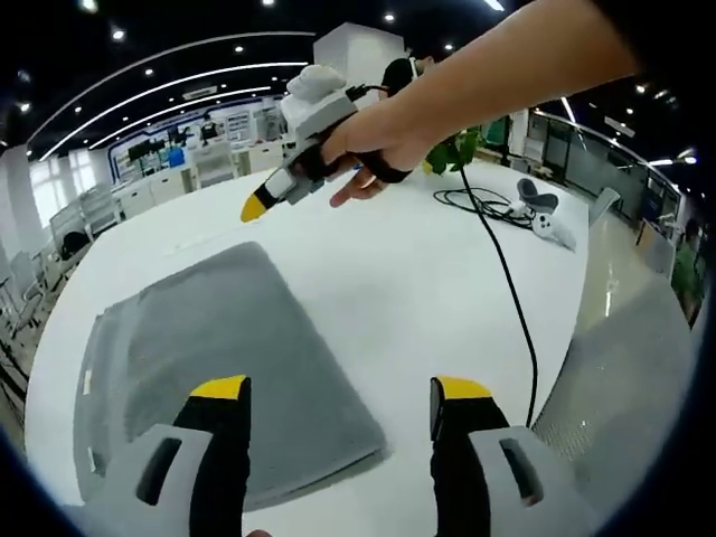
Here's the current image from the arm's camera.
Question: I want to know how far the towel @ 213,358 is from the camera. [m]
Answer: Roughly 0.214m from the viewpoint.

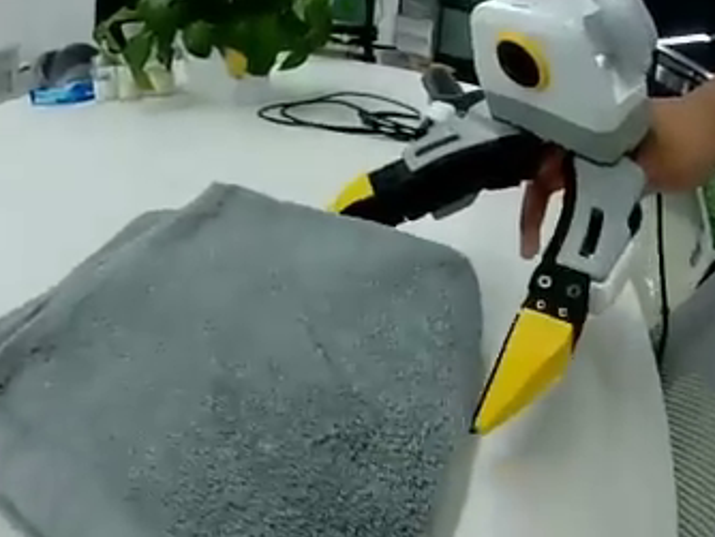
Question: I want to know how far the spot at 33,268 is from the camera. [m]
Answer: Roughly 0.226m from the viewpoint.

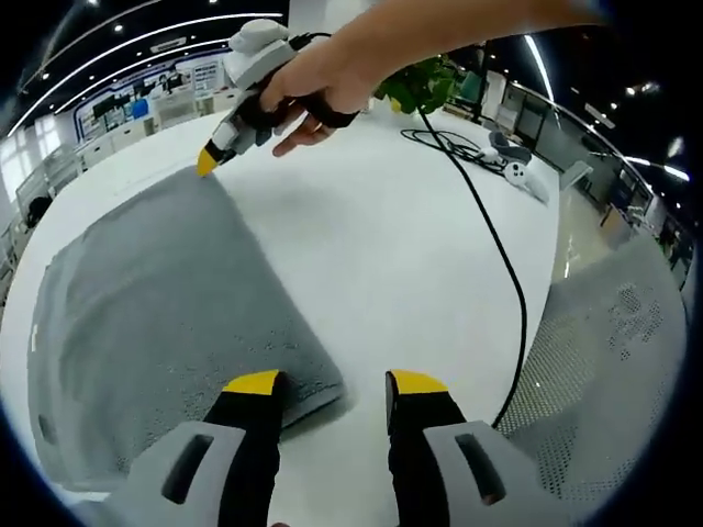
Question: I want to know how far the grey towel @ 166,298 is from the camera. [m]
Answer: Roughly 0.151m from the viewpoint.

